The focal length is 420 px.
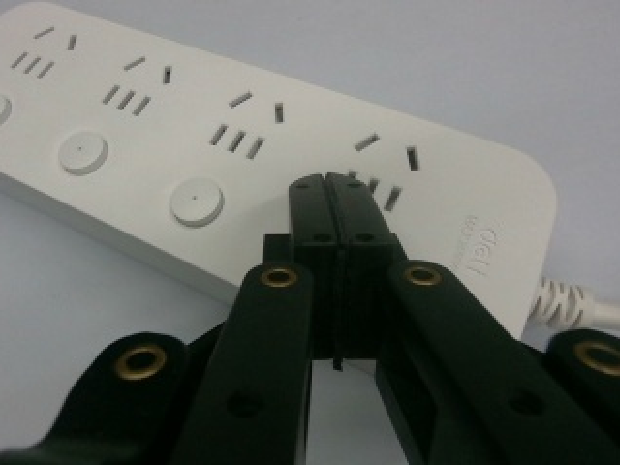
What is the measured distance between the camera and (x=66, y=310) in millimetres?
140

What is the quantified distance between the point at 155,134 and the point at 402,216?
0.261ft

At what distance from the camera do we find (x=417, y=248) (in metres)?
0.11

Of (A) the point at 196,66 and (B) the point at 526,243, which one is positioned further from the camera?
(A) the point at 196,66

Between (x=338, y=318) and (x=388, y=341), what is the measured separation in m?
0.01

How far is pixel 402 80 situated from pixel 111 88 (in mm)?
113

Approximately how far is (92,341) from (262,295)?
9.3 centimetres

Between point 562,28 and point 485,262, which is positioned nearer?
point 485,262

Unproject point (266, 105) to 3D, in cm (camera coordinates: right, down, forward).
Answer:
(-1.4, -4.0, 13.4)

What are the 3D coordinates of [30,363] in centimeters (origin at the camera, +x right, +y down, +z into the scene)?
(-9.1, 4.3, 13.3)

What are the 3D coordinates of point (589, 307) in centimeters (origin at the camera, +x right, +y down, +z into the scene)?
(7.0, 1.9, 10.7)

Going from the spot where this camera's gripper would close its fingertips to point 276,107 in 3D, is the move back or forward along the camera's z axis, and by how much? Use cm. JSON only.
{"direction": "forward", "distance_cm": 2.1}

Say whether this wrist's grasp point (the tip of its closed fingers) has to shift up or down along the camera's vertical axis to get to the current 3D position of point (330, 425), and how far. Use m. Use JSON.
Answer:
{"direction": "down", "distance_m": 0.053}

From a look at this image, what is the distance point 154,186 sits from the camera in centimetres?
12.2

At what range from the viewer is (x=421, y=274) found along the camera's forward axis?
0.265ft

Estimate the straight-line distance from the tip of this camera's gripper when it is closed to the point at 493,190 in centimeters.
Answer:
4.4

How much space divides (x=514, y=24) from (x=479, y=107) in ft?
0.17

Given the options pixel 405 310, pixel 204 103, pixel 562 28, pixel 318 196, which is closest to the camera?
pixel 405 310

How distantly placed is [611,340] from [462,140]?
0.07m

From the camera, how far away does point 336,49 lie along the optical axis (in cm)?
18.8

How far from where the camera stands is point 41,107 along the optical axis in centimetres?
13.9

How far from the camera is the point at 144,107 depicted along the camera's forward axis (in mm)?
137

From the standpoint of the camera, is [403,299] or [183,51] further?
[183,51]

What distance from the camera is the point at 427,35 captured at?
18.8 centimetres

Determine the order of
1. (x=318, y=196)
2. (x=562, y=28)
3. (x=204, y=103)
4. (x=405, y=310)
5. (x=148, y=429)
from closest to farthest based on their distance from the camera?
(x=148, y=429)
(x=405, y=310)
(x=318, y=196)
(x=204, y=103)
(x=562, y=28)

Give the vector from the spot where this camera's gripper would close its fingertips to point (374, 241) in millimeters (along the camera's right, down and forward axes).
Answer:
(6, 0, -29)

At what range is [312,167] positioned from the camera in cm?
12.1
